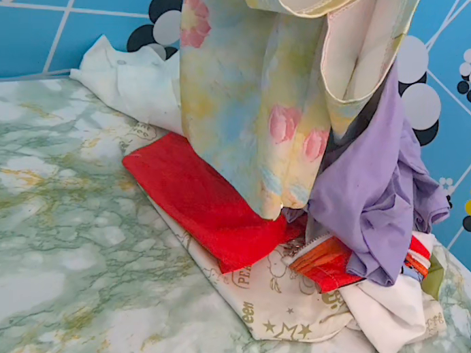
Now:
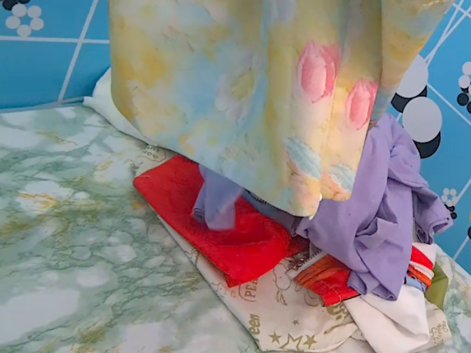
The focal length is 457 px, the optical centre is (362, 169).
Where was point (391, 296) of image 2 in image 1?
[390, 281]
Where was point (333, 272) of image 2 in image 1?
[330, 258]
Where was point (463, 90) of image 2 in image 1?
[463, 77]
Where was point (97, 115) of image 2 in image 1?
[85, 89]
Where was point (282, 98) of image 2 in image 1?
moved
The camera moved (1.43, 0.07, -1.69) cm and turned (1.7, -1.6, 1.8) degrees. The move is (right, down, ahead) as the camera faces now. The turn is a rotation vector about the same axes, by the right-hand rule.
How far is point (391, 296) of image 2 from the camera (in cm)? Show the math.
In image 1: (390, 281)
Lens distortion: small, but non-square pixels can throw off triangulation
Depth: about 53.5 cm
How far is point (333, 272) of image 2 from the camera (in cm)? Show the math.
In image 1: (330, 258)
Lens distortion: small, but non-square pixels can throw off triangulation
Depth: about 53.6 cm
